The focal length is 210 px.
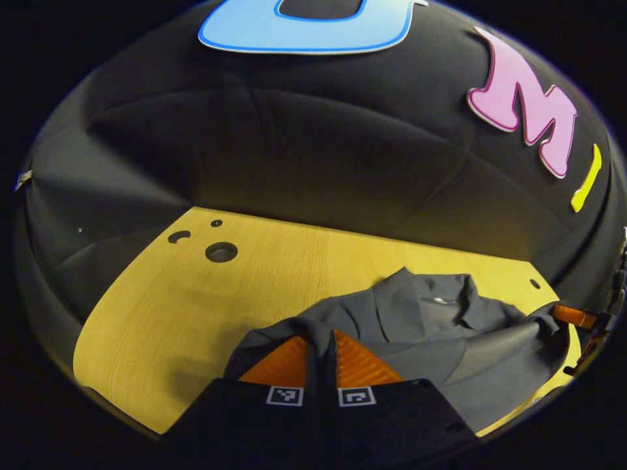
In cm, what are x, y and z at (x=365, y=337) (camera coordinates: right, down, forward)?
(6.0, 13.9, 21.5)

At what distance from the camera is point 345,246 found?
37.4cm

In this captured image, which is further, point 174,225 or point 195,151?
point 174,225

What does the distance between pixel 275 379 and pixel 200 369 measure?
14.8cm

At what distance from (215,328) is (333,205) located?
28.5 cm

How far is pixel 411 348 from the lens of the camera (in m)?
0.186

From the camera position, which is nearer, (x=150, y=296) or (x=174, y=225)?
(x=150, y=296)

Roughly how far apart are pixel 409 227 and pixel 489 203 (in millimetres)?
179

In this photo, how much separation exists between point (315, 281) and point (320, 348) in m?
0.186

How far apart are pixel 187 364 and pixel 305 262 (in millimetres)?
242

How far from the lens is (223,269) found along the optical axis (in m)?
0.287

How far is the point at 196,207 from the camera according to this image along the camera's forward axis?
40.5cm

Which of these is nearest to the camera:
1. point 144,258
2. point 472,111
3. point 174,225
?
point 472,111

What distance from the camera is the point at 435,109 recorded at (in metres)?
0.199

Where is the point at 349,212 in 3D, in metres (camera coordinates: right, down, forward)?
(0.064, -0.046, 0.370)

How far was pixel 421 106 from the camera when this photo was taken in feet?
0.658

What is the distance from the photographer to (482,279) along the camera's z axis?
0.336 metres

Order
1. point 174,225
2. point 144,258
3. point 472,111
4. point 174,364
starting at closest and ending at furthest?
point 174,364 < point 472,111 < point 144,258 < point 174,225

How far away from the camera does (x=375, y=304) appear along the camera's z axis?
26.3 cm

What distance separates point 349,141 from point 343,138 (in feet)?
0.037

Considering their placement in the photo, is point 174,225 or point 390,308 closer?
point 390,308

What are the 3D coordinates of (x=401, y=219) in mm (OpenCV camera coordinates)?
(162, -33, 361)

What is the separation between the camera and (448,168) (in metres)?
0.262
